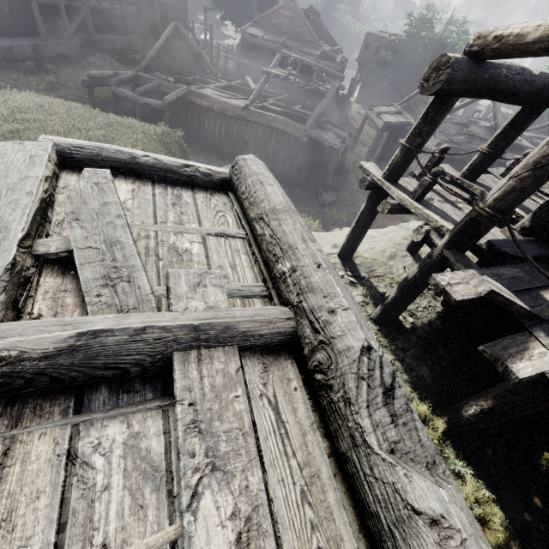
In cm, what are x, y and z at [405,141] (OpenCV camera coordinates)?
(265, -271, 557)

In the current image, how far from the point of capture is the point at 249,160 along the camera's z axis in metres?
3.23

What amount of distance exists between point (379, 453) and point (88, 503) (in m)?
1.35

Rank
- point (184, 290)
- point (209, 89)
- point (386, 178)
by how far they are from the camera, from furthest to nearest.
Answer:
point (209, 89) → point (386, 178) → point (184, 290)

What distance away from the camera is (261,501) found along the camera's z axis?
133 cm

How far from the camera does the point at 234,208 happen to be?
10.5 feet

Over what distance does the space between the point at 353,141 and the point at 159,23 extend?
28589mm

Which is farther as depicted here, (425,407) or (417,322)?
(417,322)

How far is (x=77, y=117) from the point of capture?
11992mm

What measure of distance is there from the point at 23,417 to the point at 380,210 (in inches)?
236

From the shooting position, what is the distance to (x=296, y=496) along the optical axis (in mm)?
1406

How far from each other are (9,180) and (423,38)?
132 feet

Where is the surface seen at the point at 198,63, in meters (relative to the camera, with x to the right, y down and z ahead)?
(-7.13, -19.85, 25.77)

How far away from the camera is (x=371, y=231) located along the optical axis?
10.2m

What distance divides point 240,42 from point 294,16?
6.40 metres

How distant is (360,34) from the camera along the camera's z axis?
66.9 m

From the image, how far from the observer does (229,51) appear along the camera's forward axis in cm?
3306

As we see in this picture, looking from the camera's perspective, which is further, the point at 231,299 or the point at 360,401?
the point at 231,299

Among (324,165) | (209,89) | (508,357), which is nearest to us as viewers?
(508,357)

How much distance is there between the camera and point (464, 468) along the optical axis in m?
4.56

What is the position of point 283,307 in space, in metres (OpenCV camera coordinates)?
(0.07, 0.25, 2.12)

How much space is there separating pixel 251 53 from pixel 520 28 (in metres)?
37.5

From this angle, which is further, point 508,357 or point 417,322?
point 417,322
